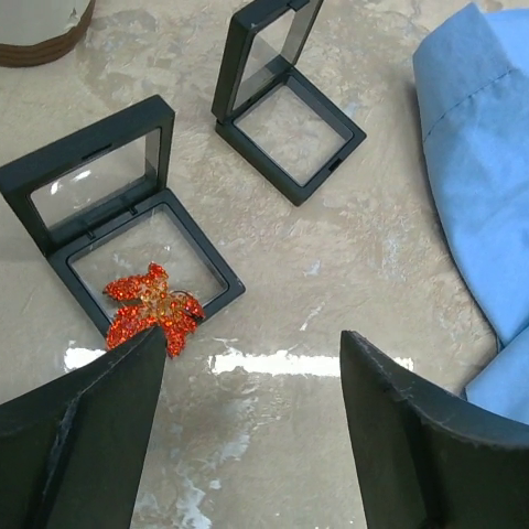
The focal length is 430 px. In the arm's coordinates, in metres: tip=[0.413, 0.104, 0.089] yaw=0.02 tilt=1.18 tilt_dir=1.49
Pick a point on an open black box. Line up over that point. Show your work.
Open black box: pixel (81, 137)
Spot straight below the gripper: (221, 362)
Offset right in the picture ≈ -0.064 m
Offset up in the picture ≈ 0.068 m
Picture right, in the arm's axes = (cos(yaw), sin(yaw)) = (cos(0.02), sin(0.02)) = (1.000, 0.020)
Picture up, in the arm's axes = (-sin(yaw), cos(yaw)) = (-0.020, 1.000)
Move = offset right · picture right + offset up · picture up = -0.064 · (1.000, 0.020) + 0.068 · (-0.020, 1.000) = (-0.065, 0.067) m
Goal = tip + move = (0.413, 0.104) + (-0.065, 0.067) = (0.348, 0.171) m
Distance to move = √((-0.065)² + 0.067²) = 0.093 m
Lined up before the move (within 0.02 m)? 0.093 ≥ 0.02, so no
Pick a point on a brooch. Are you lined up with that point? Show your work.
Brooch: pixel (151, 306)
Spot straight below the gripper: (221, 362)
Offset right in the picture ≈ -0.036 m
Offset up in the picture ≈ 0.023 m
Picture right, in the arm's axes = (cos(yaw), sin(yaw)) = (cos(0.02), sin(0.02)) = (1.000, 0.020)
Picture up, in the arm's axes = (-sin(yaw), cos(yaw)) = (-0.020, 1.000)
Move = offset right · picture right + offset up · picture up = -0.036 · (1.000, 0.020) + 0.023 · (-0.020, 1.000) = (-0.036, 0.022) m
Goal = tip + move = (0.413, 0.104) + (-0.036, 0.022) = (0.377, 0.126) m
Distance to move = √((-0.036)² + 0.022²) = 0.042 m
Lined up (within 0.02 m)? 0.042 ≥ 0.02, so no
